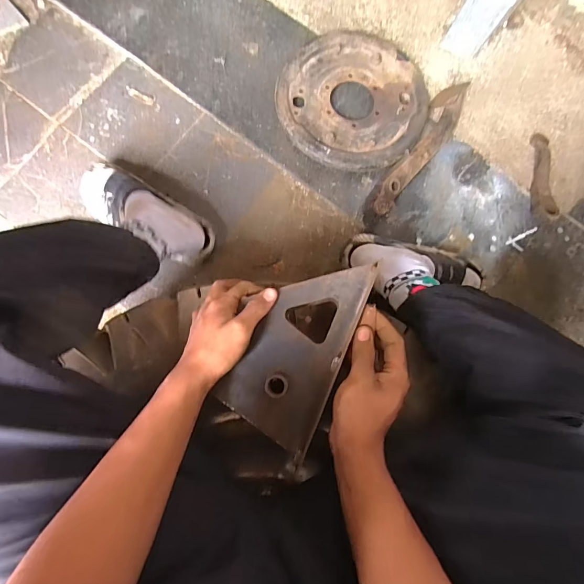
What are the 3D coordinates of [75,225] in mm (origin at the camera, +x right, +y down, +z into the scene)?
(-263, -81, 461)

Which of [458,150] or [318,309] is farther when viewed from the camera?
[458,150]

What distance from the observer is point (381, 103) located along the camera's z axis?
74.3cm

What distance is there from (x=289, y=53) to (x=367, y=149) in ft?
0.841

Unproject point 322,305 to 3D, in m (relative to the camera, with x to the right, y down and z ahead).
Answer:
(0.042, 0.019, 0.530)

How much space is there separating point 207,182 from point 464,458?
1.981 feet

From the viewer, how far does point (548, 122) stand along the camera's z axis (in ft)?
2.567

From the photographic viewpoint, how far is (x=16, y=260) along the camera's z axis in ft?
1.245

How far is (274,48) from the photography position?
29.90 inches

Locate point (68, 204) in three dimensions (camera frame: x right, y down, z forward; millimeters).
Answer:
(-407, -160, 693)

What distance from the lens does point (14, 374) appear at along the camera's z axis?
0.312 metres

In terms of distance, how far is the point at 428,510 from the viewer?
38.3cm

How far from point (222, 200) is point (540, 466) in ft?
2.017

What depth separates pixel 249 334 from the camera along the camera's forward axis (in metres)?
0.400

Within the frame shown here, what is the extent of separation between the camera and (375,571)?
331 mm

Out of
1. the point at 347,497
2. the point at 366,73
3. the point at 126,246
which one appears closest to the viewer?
the point at 347,497

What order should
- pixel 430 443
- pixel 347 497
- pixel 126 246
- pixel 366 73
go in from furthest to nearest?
pixel 366 73, pixel 126 246, pixel 430 443, pixel 347 497

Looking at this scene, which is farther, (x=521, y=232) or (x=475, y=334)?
(x=521, y=232)

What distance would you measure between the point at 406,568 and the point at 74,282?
0.434 meters

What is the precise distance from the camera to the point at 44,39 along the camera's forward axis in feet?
2.349

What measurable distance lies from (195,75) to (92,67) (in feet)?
0.634

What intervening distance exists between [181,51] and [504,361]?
30.30 inches

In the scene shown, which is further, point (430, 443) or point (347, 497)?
point (430, 443)
